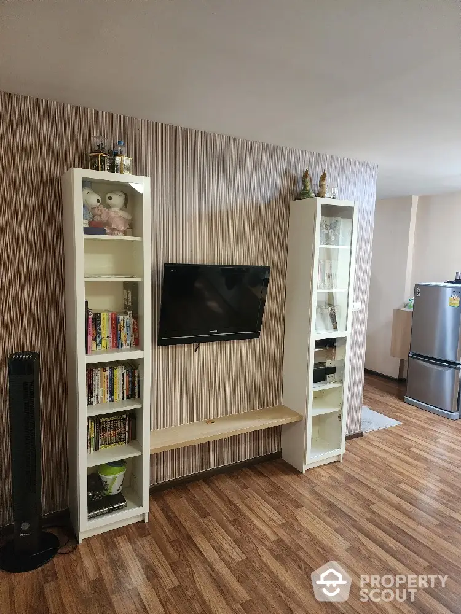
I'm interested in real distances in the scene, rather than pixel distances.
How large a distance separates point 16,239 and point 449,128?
111 inches

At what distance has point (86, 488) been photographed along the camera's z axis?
2502mm

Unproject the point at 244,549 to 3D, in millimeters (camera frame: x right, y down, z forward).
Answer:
(83, 1458, 2508)

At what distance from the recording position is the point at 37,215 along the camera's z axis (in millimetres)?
2488

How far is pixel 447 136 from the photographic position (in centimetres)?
292

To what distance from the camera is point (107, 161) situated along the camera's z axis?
8.36ft

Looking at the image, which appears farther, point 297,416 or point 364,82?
point 297,416

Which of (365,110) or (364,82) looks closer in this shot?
(364,82)

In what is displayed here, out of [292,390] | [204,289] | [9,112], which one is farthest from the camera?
[292,390]

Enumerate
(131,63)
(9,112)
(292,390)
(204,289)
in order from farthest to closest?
(292,390), (204,289), (9,112), (131,63)

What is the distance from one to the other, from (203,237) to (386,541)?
2.36 metres

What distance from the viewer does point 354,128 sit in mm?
2824

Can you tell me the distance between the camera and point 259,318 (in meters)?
3.29

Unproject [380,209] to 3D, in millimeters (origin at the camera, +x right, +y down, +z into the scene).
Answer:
(2225, -1451, 6176)

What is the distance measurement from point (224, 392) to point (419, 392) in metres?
2.94

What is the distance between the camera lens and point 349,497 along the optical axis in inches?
122

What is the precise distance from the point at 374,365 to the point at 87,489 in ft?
15.9

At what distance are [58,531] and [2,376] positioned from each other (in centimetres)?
105

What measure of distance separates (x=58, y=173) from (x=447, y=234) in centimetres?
482

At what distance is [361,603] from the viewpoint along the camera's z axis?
2145 mm

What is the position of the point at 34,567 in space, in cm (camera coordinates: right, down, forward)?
(-108, 144, 230)

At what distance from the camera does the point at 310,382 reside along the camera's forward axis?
3350 millimetres

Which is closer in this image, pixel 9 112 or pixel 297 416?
pixel 9 112
